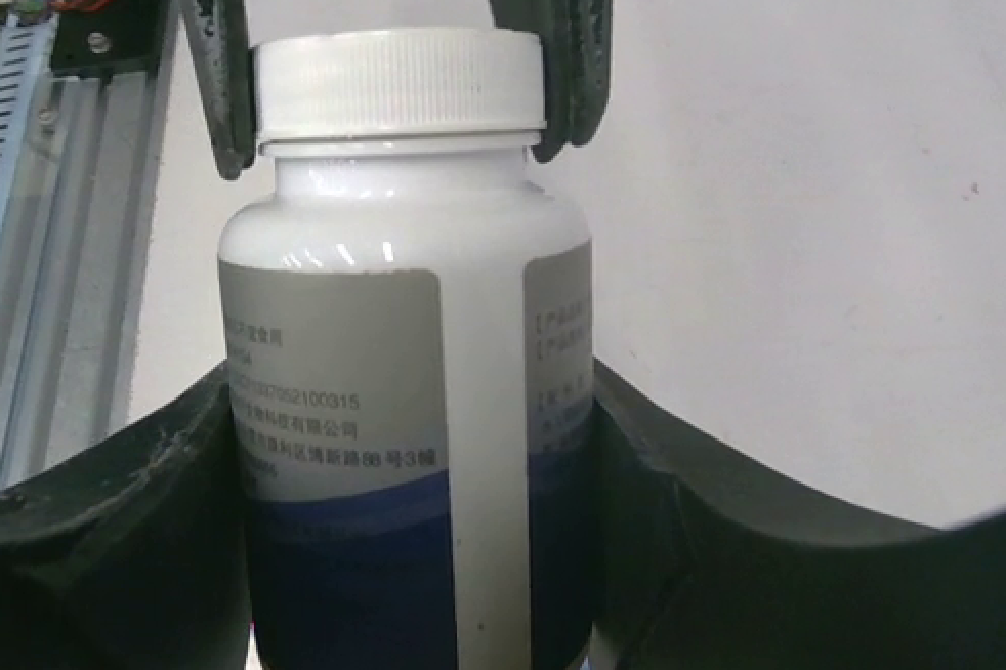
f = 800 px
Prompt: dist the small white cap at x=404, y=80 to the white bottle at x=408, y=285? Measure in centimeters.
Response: 2 cm

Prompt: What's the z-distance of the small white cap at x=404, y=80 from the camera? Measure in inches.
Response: 3 in

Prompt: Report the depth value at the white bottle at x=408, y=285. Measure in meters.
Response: 0.09 m

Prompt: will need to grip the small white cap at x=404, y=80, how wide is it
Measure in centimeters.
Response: 1 cm

